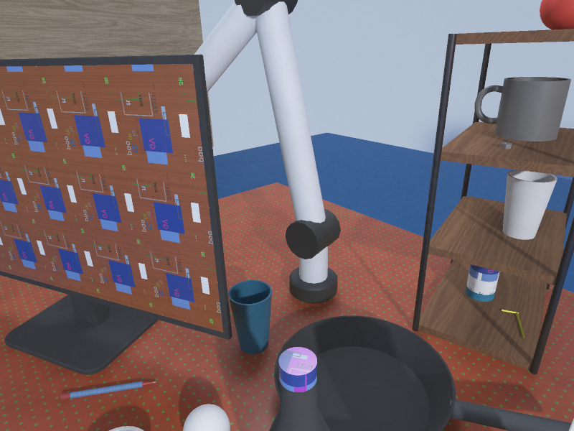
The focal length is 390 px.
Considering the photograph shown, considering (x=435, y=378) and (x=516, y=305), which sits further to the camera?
(x=516, y=305)

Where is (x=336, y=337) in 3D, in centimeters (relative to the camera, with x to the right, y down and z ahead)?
(8.1, 19.8, 63.8)

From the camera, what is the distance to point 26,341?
2.169 feet

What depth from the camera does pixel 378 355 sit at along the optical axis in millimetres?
616

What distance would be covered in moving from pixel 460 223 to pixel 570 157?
8.24 inches

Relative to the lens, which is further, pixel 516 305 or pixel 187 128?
pixel 516 305

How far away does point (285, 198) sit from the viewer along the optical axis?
1.280m

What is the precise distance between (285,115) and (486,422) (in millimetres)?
516

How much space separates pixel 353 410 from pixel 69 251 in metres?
0.495

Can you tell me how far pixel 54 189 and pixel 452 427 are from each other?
0.648m

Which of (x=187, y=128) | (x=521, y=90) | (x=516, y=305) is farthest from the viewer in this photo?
(x=516, y=305)

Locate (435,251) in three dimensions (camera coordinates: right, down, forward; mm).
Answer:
(231, 55, 606)

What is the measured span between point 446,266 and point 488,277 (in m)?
0.163

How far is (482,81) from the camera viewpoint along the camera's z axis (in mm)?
716

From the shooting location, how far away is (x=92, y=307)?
0.682m

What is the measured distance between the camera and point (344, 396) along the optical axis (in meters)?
0.547

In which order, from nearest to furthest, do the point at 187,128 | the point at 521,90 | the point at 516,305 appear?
the point at 187,128 < the point at 521,90 < the point at 516,305

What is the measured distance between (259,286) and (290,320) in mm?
112

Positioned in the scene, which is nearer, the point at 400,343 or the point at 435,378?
the point at 435,378

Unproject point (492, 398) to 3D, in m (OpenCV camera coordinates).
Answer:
(0.285, 0.253, 0.542)

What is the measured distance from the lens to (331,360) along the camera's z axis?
1.999ft

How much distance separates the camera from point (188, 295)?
1.834 feet

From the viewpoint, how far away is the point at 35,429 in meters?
0.517
